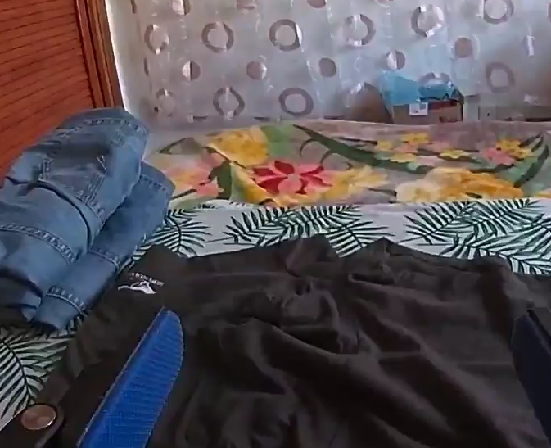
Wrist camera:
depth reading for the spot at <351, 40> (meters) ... 2.101
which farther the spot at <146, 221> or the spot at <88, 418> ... spot at <146, 221>
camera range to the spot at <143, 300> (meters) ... 0.458
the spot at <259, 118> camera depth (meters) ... 2.364
